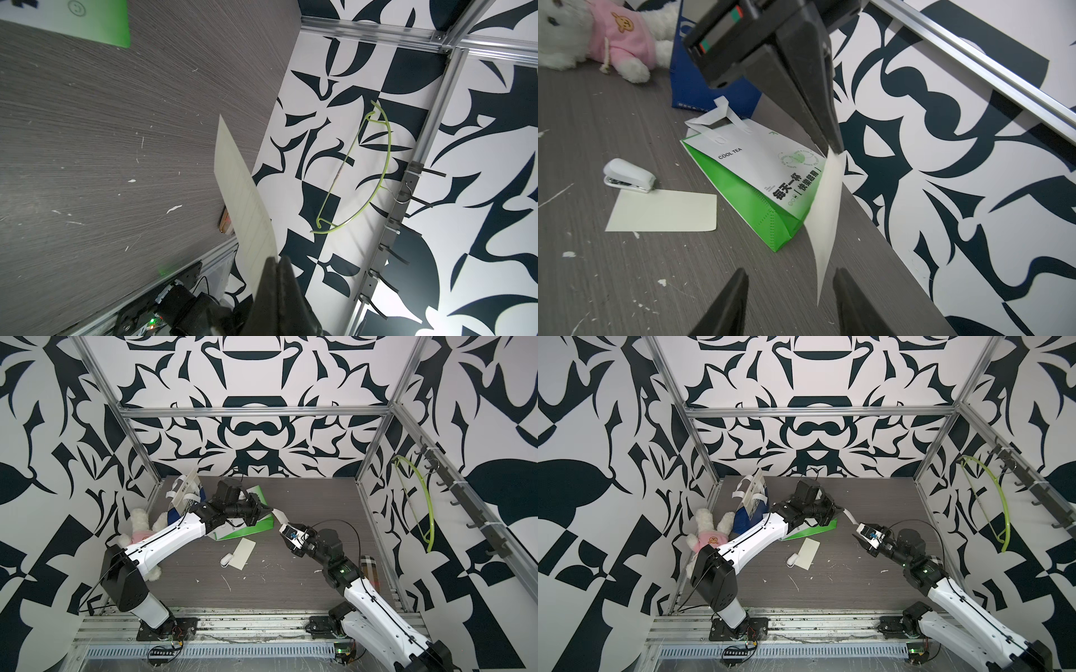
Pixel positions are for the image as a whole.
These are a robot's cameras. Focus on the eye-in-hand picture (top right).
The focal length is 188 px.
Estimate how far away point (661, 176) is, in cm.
32.9
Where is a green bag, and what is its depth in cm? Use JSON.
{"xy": [759, 163], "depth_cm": 36.3}
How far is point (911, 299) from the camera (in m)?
0.452
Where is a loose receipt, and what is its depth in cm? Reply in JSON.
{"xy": [663, 213], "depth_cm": 29.5}
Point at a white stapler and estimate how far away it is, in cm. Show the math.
Location: (629, 176)
Edge pixels: (626, 189), (631, 163)
Span in the image = sqrt((631 - 626)**2 + (189 - 163)**2) = 26 px
True span ~ 4.0 cm
Depth = focal length * true span / span in the image = 188 * 4.0 / 26 = 28.9 cm
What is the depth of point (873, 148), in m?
0.563
